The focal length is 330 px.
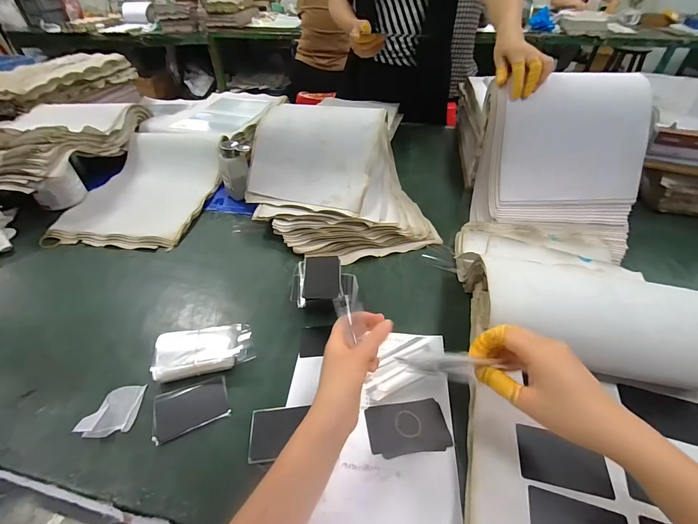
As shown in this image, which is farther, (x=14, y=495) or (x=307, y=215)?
(x=307, y=215)

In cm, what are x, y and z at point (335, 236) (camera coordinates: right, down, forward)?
(-2.6, -4.9, 64.7)

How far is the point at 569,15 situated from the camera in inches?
80.62

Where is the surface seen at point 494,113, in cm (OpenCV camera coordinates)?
(28.6, -29.2, 65.5)

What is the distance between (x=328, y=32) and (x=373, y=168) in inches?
66.90

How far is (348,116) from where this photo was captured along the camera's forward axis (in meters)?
0.68

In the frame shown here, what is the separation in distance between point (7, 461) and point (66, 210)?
55.2cm

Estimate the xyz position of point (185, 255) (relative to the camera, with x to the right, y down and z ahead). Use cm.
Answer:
(-31.6, -1.2, 64.4)

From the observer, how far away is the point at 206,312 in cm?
53.6

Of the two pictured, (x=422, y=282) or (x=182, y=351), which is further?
(x=422, y=282)

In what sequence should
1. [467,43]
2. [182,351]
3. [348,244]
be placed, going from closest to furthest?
[182,351], [348,244], [467,43]

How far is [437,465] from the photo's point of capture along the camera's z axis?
37.7 centimetres

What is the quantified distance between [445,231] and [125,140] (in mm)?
872

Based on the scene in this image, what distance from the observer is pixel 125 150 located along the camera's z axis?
0.90 m

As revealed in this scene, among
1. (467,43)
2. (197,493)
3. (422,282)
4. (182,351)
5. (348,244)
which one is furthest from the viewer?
(467,43)

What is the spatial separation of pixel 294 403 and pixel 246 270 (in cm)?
26.4

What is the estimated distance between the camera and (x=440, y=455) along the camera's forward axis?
38.5 centimetres

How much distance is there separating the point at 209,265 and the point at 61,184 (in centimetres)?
45.8

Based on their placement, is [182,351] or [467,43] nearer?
[182,351]

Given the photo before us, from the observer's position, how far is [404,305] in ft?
1.82

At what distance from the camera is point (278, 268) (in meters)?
0.62

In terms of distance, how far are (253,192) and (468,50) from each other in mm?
1887

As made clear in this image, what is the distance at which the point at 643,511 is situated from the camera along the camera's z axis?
30.8 centimetres
